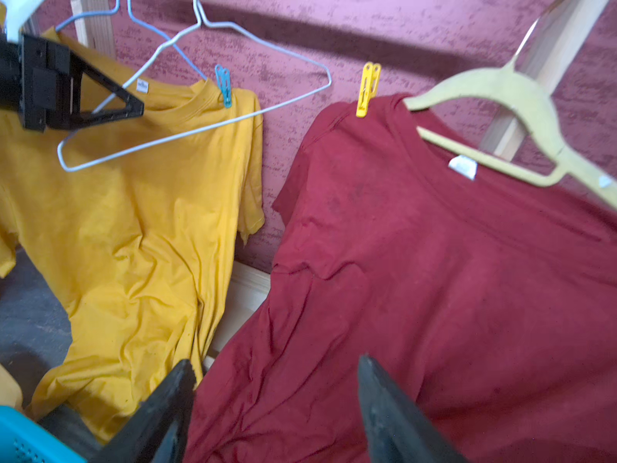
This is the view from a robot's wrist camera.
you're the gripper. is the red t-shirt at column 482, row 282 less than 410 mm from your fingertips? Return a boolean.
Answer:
true
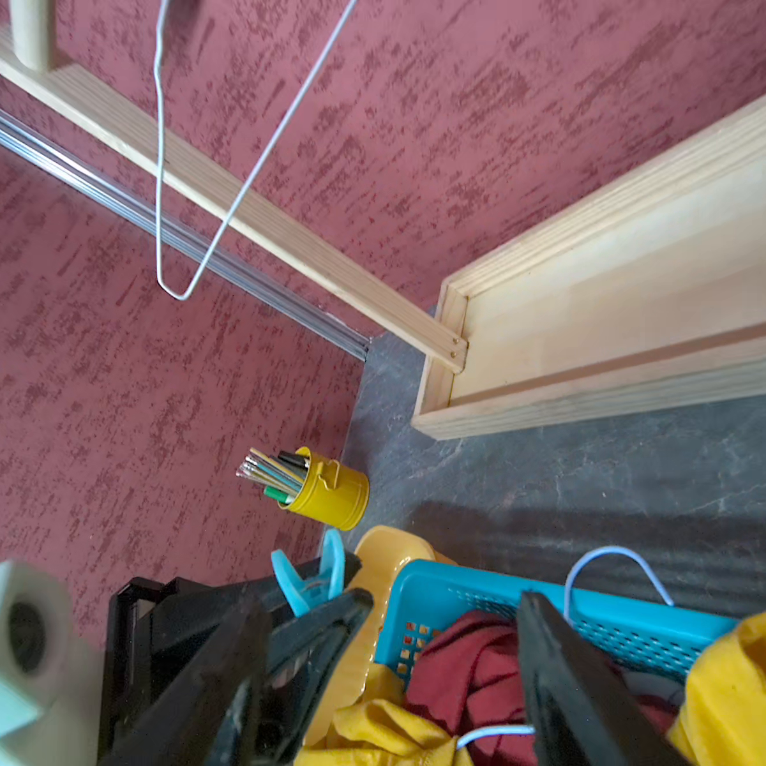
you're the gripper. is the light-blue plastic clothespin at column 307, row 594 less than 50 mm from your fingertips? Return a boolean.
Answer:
false
